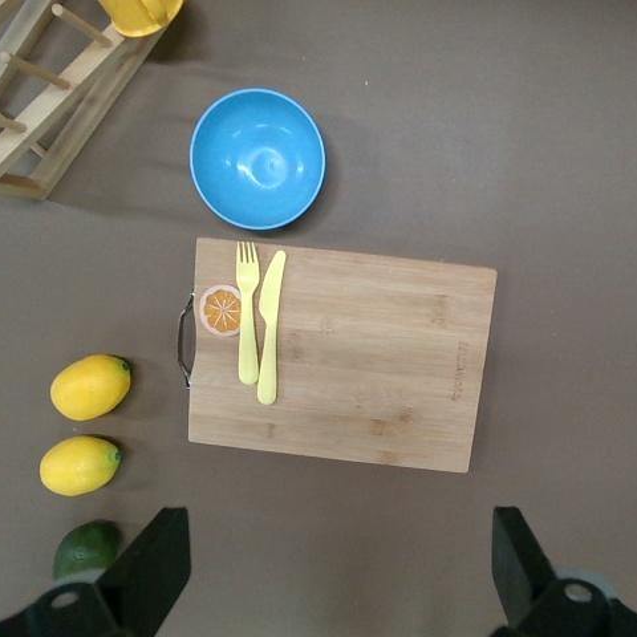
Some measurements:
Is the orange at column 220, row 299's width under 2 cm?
No.
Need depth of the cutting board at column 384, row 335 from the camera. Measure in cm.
Roughly 57.0 cm.
